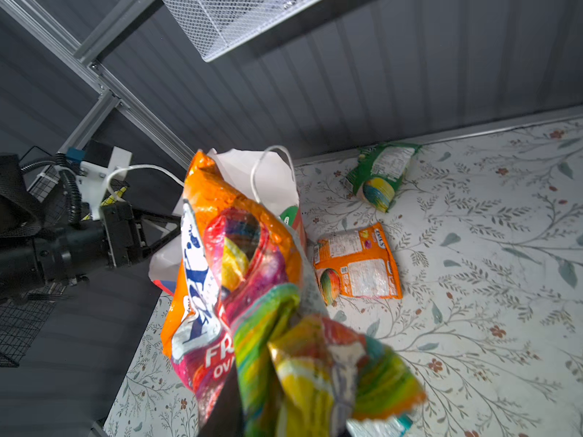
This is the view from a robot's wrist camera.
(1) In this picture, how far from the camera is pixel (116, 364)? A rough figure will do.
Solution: 64 cm.
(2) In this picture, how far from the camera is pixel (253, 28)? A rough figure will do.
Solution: 33 cm.
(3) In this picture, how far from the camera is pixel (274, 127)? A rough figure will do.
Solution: 64 cm.
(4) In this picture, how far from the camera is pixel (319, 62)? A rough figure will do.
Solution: 47 cm.
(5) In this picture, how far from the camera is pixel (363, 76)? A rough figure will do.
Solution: 48 cm.
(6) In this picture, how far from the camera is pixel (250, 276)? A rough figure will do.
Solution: 8 cm.
